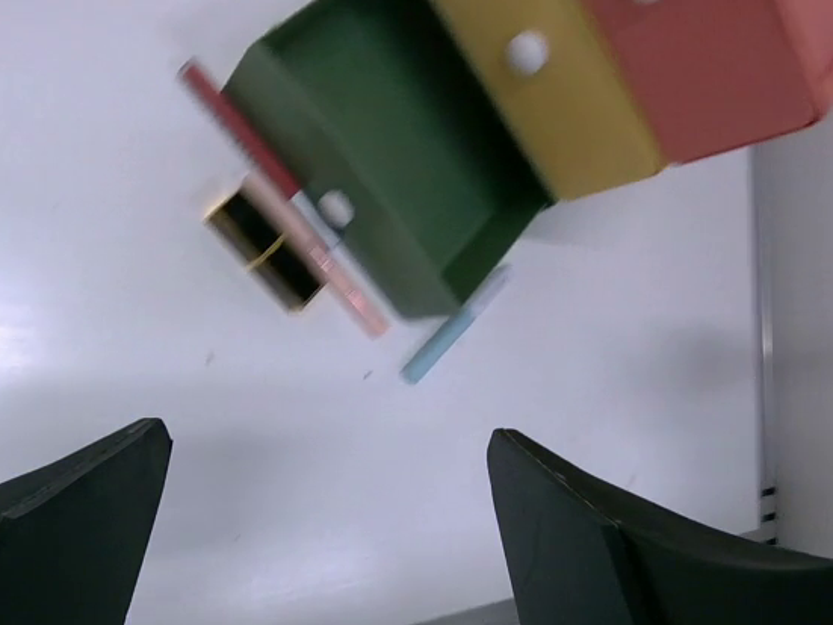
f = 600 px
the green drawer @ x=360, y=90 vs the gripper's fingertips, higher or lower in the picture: higher
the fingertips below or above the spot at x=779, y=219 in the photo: below
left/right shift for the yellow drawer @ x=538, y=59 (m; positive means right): 0.104
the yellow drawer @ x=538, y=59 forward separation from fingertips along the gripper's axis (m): 0.242
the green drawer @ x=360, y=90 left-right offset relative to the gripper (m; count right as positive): 0.011
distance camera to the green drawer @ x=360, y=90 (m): 0.388
